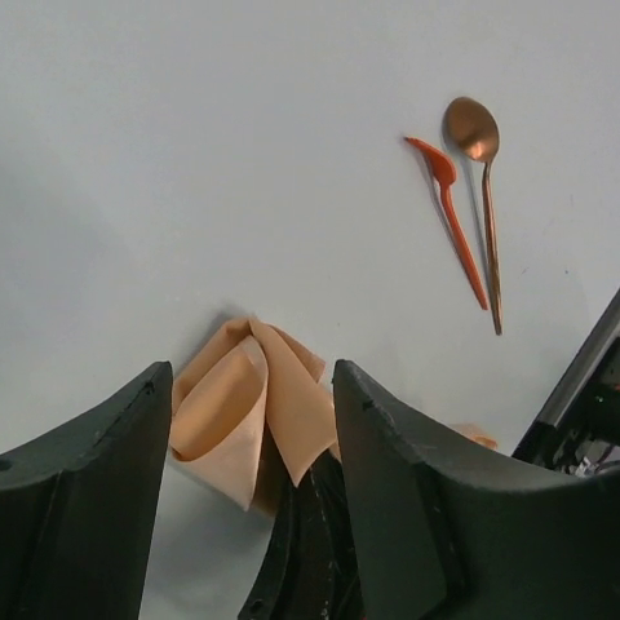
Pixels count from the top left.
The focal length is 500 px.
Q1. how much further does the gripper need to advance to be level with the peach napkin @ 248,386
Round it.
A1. 2 in

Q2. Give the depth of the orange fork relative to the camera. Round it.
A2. 14 in

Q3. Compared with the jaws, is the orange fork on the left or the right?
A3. right

